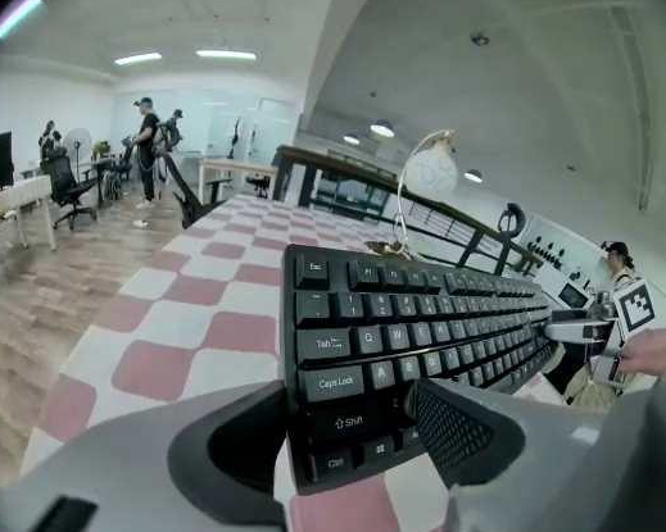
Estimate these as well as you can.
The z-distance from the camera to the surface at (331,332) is 4.1 in.
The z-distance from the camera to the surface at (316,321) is 4.1 in.
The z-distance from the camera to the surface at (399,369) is 4.0 in.
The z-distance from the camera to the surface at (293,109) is 164.4 in.
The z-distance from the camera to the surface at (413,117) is 163.1 in.
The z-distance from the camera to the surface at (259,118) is 160.3 in.
